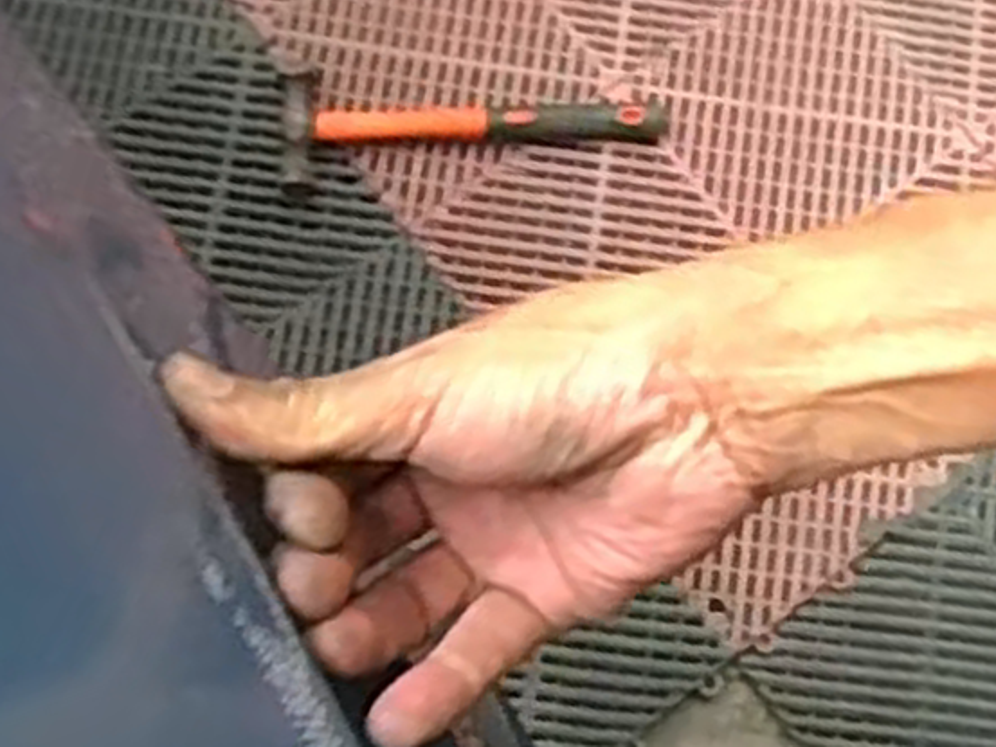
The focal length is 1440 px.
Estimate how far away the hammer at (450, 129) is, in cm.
109.7
